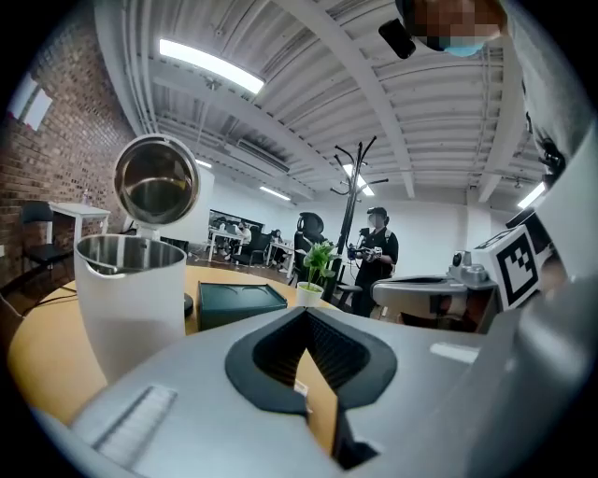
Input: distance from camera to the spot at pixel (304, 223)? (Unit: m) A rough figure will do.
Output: 1.2 m
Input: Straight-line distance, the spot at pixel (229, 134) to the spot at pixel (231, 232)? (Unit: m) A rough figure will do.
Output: 2.4 m
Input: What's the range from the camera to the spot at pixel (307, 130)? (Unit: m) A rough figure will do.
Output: 2.2 m
